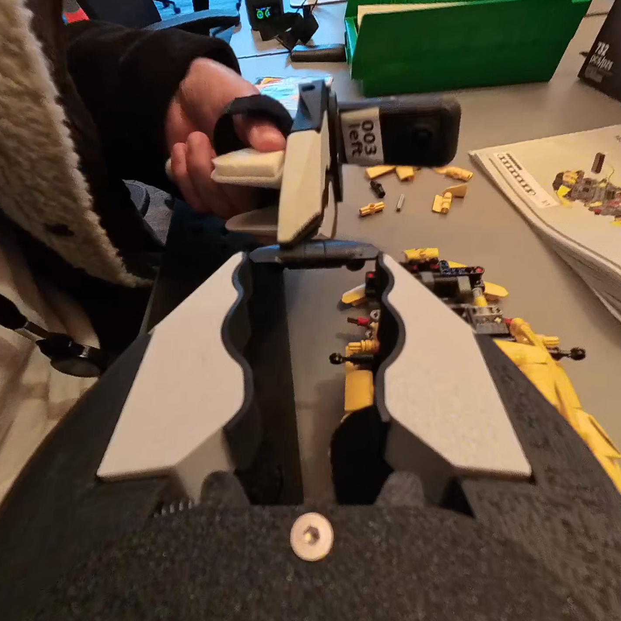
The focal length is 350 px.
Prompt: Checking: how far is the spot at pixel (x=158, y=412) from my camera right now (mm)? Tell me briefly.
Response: I'd estimate 74 mm.

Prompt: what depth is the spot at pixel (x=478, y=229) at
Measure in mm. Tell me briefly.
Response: I'd say 316 mm.

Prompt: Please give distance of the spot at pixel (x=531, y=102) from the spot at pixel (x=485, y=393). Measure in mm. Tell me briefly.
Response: Around 539 mm, point to point.

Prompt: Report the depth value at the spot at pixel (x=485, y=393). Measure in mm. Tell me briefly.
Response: It's roughly 76 mm from the lens.

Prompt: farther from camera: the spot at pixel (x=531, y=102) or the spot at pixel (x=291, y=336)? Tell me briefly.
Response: I think the spot at pixel (x=531, y=102).

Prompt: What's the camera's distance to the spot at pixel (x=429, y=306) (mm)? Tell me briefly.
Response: Somewhere near 102 mm.

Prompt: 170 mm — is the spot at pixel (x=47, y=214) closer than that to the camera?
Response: No.

